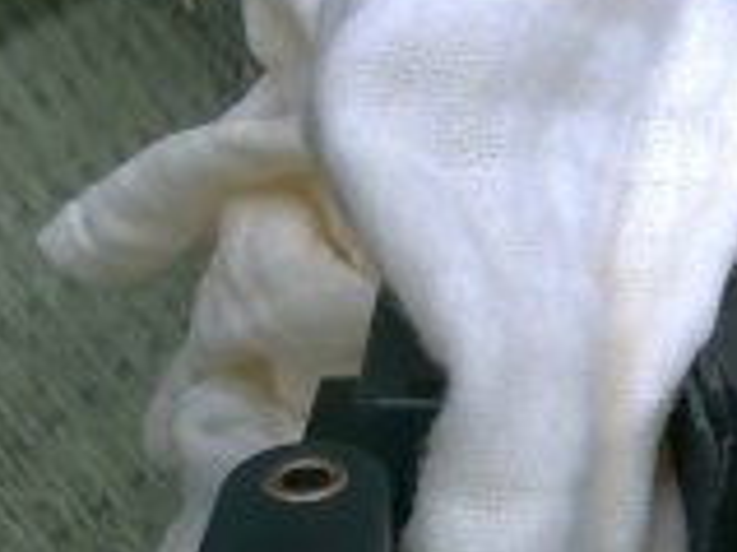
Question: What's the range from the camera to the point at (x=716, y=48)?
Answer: approximately 10.2 centimeters

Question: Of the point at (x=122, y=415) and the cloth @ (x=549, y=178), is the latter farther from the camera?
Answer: no

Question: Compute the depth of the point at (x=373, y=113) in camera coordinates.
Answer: approximately 9.5 centimeters

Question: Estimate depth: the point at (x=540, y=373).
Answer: approximately 8.5 centimeters

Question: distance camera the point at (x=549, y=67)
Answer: approximately 9.7 centimeters

